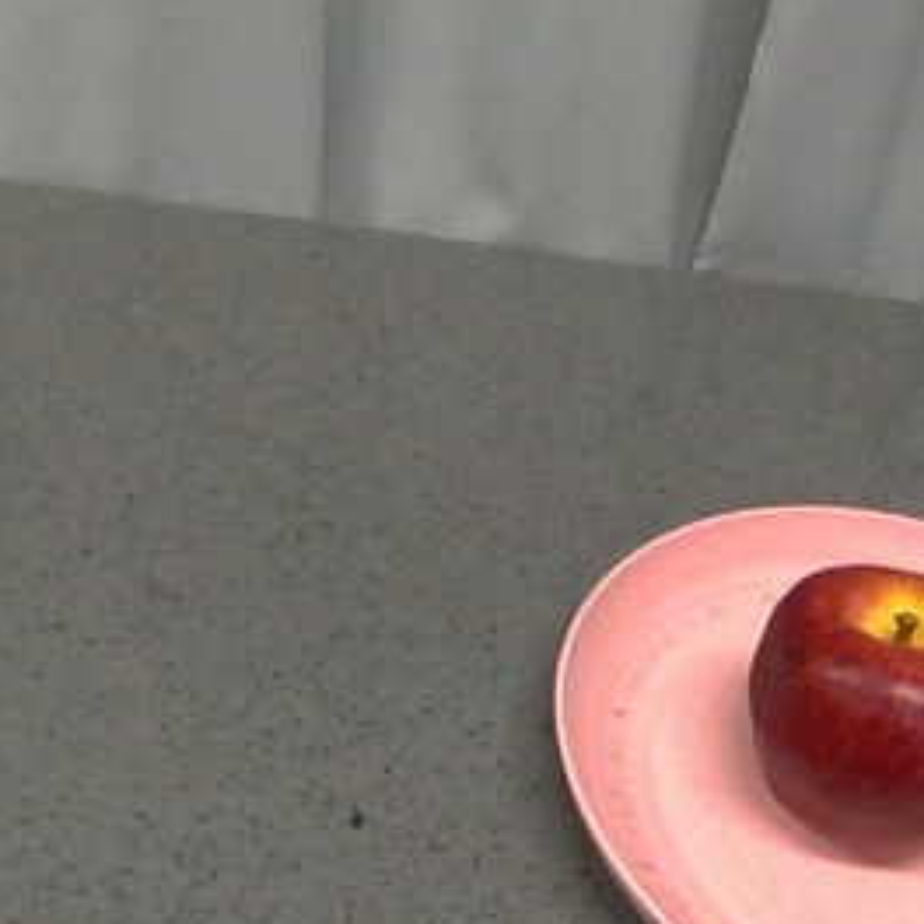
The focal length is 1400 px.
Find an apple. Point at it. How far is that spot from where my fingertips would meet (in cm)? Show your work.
Where the fingertips would meet: at (469, 627), depth ≈ 10.2 cm
Apple: at (883, 670), depth ≈ 39.1 cm
Ahead = object depth − fingertip depth = 39.1 − 10.2 = 28.9 cm
Right of the fingertips ≈ 14.6 cm
Down from the fingertips ≈ 6.5 cm
Total distance = √(ahead² + right² + down²) = √(28.9² + 14.6² + 6.5²) = 33.0 cm
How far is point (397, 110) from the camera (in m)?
0.729
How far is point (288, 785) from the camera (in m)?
0.441
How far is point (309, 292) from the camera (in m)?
0.707
